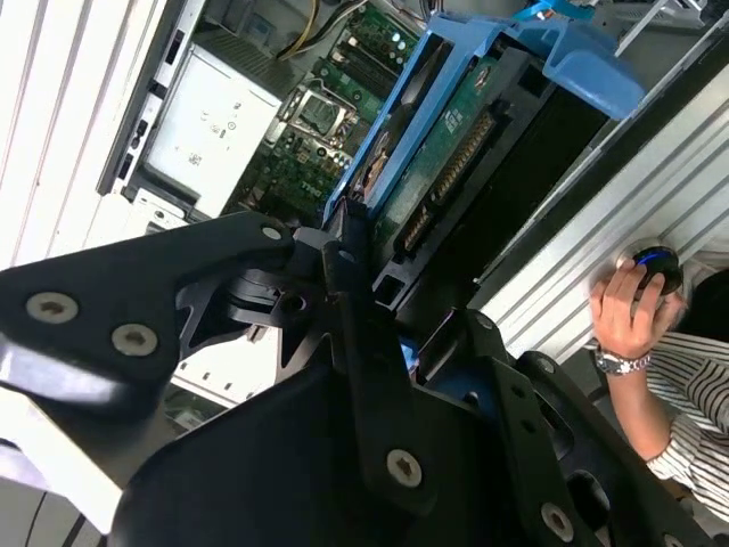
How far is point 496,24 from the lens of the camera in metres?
0.122

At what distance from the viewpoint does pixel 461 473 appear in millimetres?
76

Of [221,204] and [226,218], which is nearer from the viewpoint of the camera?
[226,218]

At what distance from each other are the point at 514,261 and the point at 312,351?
0.355 meters

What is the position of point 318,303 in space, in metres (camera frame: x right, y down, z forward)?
(-0.011, 0.008, 0.110)

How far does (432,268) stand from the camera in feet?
0.414

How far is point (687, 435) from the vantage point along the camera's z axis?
0.767m

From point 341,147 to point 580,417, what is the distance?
0.461m

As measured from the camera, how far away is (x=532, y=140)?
109 mm

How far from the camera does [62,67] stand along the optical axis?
1.652ft

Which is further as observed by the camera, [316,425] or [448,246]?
[448,246]

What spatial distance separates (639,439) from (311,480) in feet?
2.958

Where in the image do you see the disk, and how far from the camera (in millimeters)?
(450, 155), 118 millimeters

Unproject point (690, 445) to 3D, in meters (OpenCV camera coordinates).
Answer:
(0.560, 0.296, 0.761)

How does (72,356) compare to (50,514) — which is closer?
(72,356)

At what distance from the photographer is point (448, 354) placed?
12.4cm

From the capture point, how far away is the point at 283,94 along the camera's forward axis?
1.238 feet

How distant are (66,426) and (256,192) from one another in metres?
0.481
